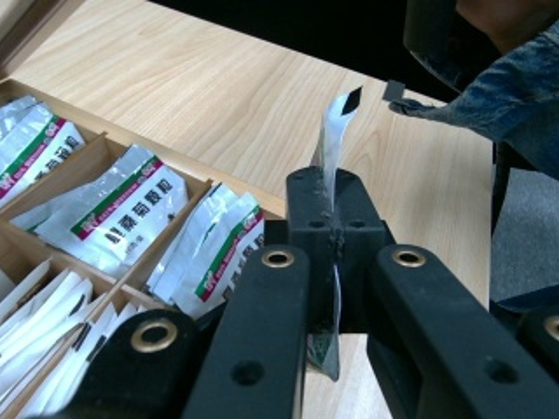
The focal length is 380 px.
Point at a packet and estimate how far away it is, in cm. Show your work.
Position in the image: (42, 142)
Endpoints: (0, 144), (35, 181)
Span in the image = sqrt((35 - 0)**2 + (181 - 144)**2) = 51 px
True span ~ 2.7 cm
Distance = focal length * true span / span in the image = 380 * 2.7 / 51 = 20.1 cm
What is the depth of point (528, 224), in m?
1.223
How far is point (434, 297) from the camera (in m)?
0.065
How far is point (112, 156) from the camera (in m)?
0.219
